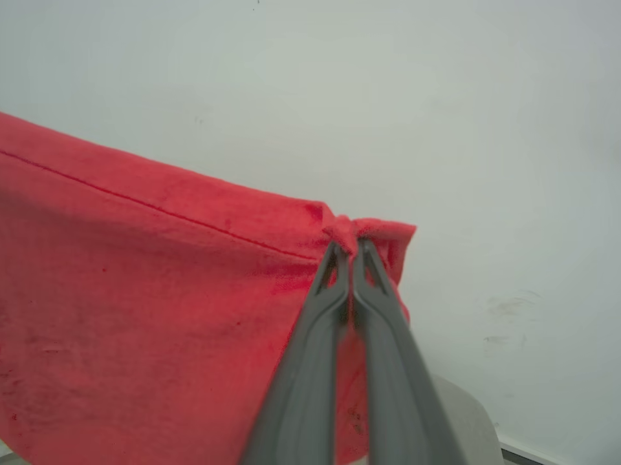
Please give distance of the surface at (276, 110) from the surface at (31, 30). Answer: 561 mm.
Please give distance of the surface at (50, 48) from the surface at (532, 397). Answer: 1338 mm.
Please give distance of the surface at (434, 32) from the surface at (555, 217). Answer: 385 mm.
